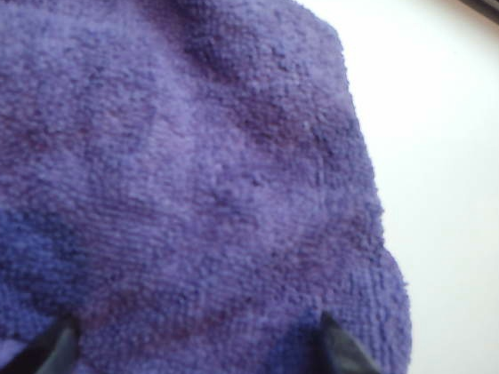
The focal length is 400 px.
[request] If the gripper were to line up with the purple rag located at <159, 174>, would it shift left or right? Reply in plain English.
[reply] Relative to the end effector, the purple rag located at <159, 174> falls on the left.
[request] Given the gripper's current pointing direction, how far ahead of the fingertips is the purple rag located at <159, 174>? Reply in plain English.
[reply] The forward offset of the purple rag located at <159, 174> from the gripper's fingertips along the gripper's axis is 1.0 inches.
